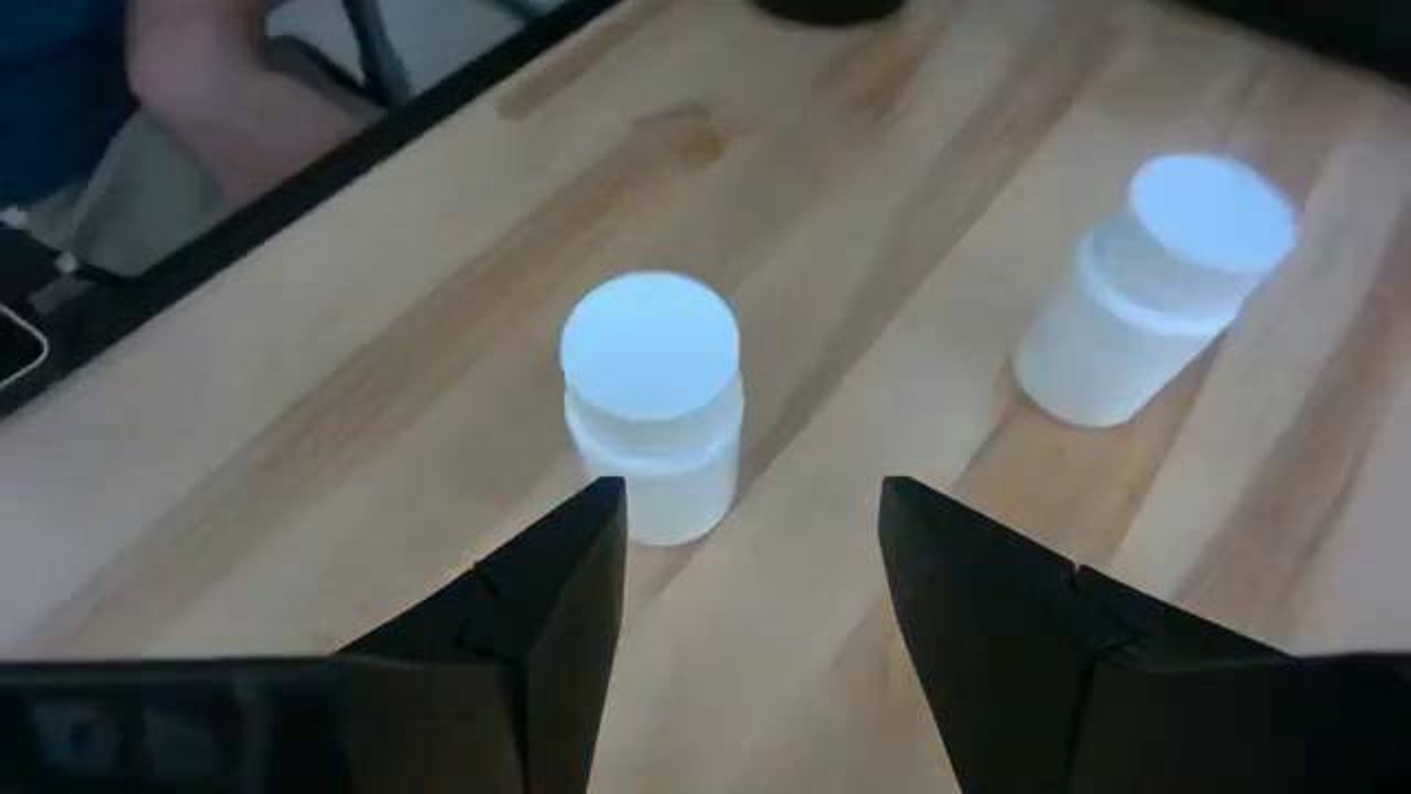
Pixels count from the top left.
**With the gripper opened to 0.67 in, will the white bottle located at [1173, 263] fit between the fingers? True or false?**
False

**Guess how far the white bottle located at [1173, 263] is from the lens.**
15.5 cm or so.

